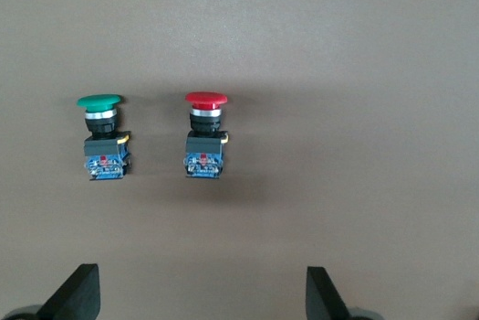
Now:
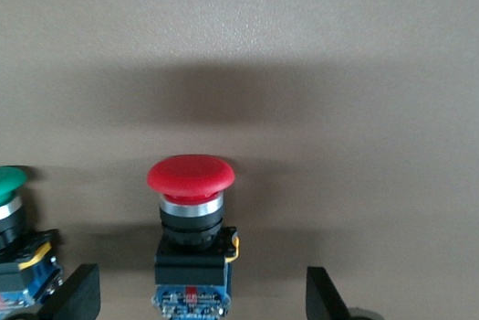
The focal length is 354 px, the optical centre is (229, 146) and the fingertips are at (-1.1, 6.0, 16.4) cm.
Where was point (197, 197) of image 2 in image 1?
[209, 105]
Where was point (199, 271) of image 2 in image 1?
[208, 145]
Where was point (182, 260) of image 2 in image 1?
[199, 139]
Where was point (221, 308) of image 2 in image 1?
[217, 167]
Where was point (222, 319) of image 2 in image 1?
[218, 173]
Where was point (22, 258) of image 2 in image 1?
[119, 137]
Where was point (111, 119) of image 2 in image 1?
[166, 70]
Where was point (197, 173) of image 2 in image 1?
[209, 96]
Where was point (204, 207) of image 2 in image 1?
[212, 112]
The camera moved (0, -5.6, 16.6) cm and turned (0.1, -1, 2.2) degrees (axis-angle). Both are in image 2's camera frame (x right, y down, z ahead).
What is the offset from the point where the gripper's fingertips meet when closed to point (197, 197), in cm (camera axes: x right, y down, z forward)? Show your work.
Same point in image 1: (209, 105)
Lens distortion: small
With the camera's turn undone = (209, 105) rotated by (-0.1, 1, -2.2) degrees = (214, 106)
Disparity in y = 106 − 197 = -91 px
Pixels from centre = 106 − 146 = -40 px
Depth = (focal length × move down − pixels from centre × move ahead) ÷ disparity = (354 × (-5.6) − (-40) × 16.6) ÷ (-91) = (-1982.4 − (-664)) ÷ (-91) = -1318.4 ÷ (-91) = 14.5 cm
Right of the camera = (x − centre x) × depth ÷ focal length = (197 − 229) × 14.5 ÷ 354 = -1.3 cm
Down from the camera = (y − centre y) × depth ÷ focal length = (197 − 146) × 14.5 ÷ 354 = 2.1 cm
Offset = (right, down, depth) − fingertips = (-1.3, 2.1, 14.5) − (-1.1, 6.0, 16.4) = (-0.2, -3.9, -1.9) cm
If I closed now, would that point be between the fingertips? no
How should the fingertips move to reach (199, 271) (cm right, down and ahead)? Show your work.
Same point in image 1: (208, 145)
Lens distortion: small
With the camera's turn undone = (208, 145) rotated by (-0.1, 1, -2.2) degrees = (214, 146)
Disparity in y = 146 − 271 = -125 px
Pixels from centre = 146 − 146 = 0 px
Depth = (focal length × move down − pixels from centre × move ahead) ÷ disparity = (354 × (-5.6) − 0 × 16.6) ÷ (-125) = (-1982.4 − 0) ÷ (-125) = -1982.4 ÷ (-125) = 15.9 cm
Right of the camera = (x − centre x) × depth ÷ focal length = (199 − 229) × 15.9 ÷ 354 = -1.3 cm
Down from the camera = (y − centre y) × depth ÷ focal length = (271 − 146) × 15.9 ÷ 354 = 5.6 cm
Offset = (right, down, depth) − fingertips = (-1.3, 5.6, 15.9) − (-1.1, 6.0, 16.4) = (-0.2, -0.4, -0.5) cm
If I closed now, would that point be between the fingertips? yes
